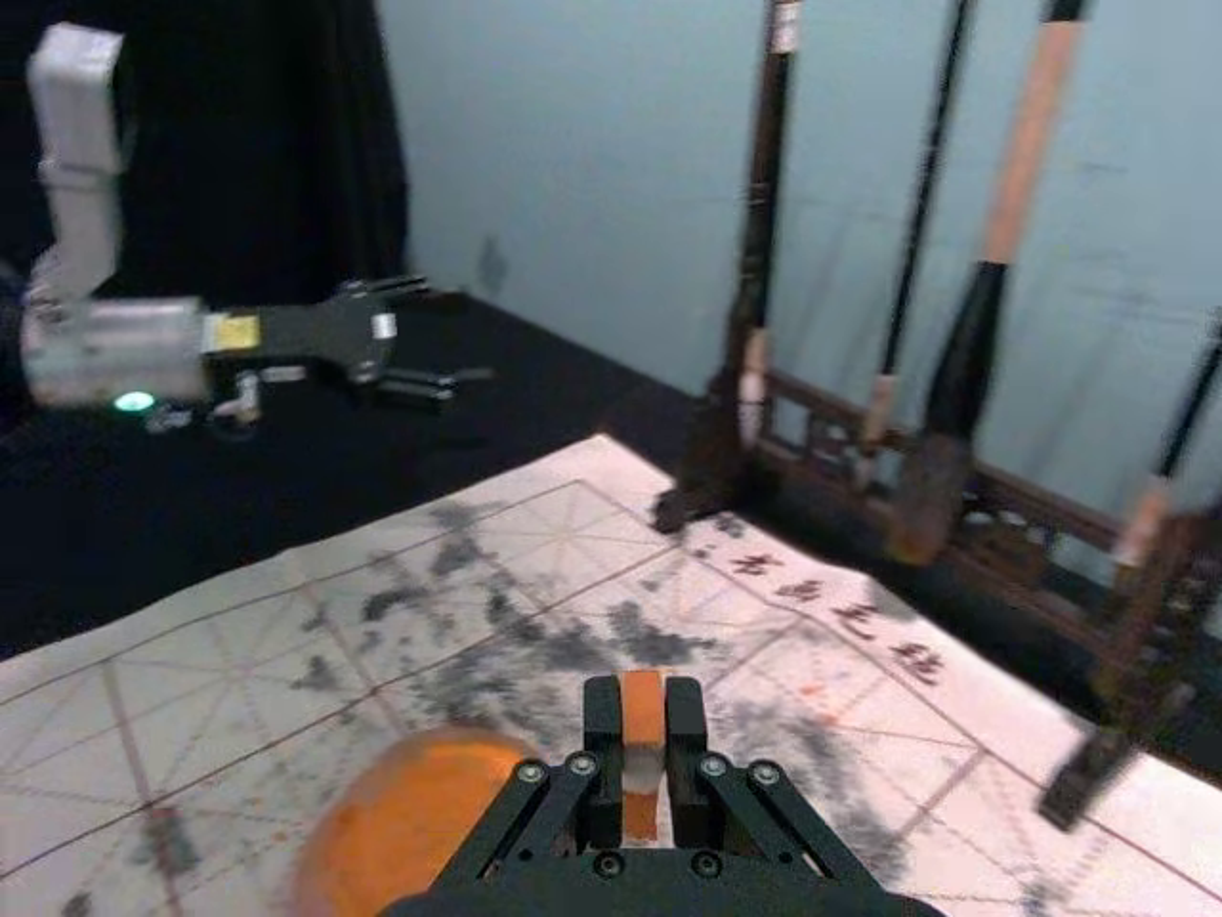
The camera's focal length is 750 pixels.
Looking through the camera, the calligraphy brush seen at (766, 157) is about 38 centimeters away.
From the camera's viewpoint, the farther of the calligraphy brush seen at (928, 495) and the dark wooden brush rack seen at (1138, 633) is the calligraphy brush.
